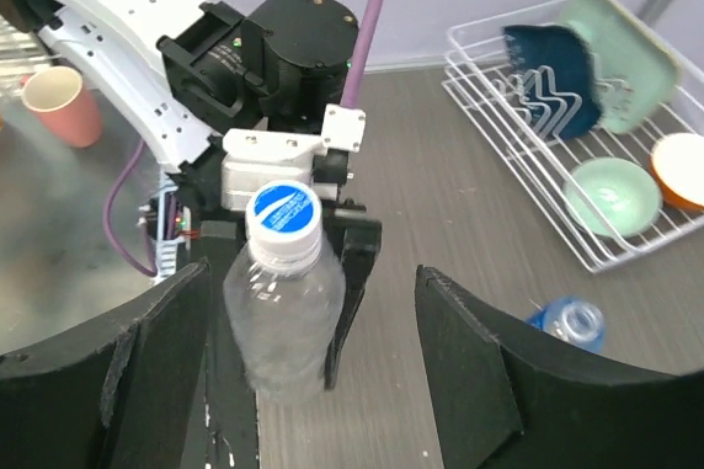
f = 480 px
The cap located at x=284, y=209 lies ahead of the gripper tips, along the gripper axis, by 1.6 in.
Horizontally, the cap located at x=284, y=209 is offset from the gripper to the left.
